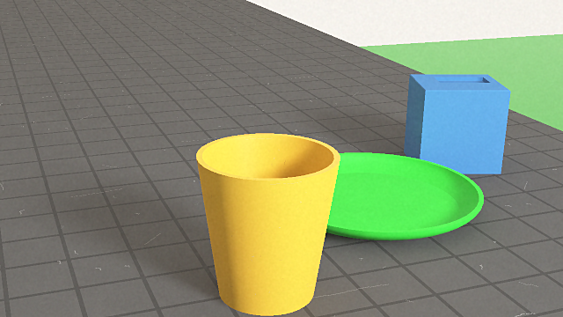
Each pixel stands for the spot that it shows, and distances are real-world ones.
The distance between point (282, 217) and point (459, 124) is 0.257 m.
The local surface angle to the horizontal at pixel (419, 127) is 89 degrees.
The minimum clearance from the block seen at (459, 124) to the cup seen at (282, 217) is 0.180 m.
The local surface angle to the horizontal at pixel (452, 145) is 90 degrees.
